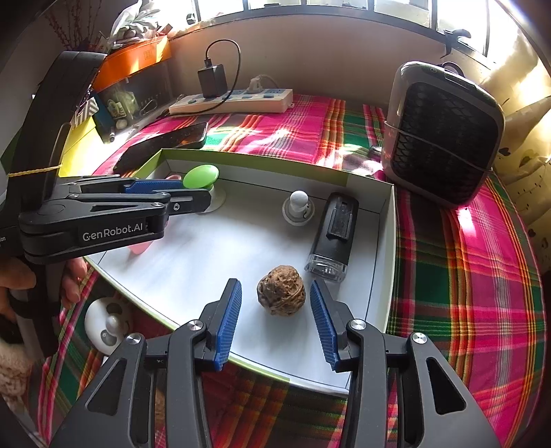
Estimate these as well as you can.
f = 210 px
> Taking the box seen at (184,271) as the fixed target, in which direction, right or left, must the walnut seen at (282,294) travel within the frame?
Left
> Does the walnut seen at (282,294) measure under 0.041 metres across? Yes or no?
Yes
